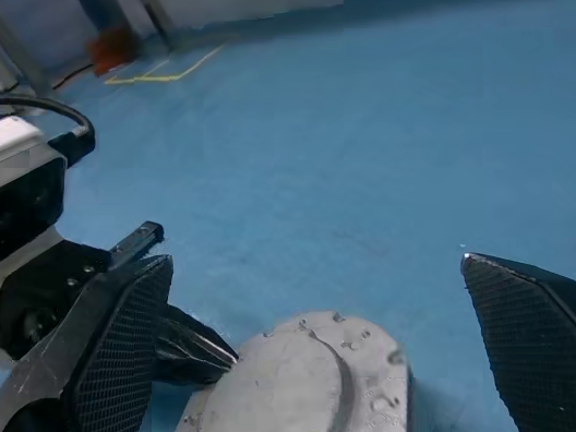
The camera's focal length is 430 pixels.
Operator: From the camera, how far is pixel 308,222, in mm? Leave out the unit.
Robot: 319
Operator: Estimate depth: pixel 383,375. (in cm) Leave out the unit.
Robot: 14.5
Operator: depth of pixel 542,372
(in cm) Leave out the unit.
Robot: 7.3
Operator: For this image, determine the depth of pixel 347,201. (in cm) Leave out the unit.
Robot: 31.9
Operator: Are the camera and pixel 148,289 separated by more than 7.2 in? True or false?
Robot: False.
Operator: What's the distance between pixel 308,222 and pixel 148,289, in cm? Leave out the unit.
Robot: 23.8
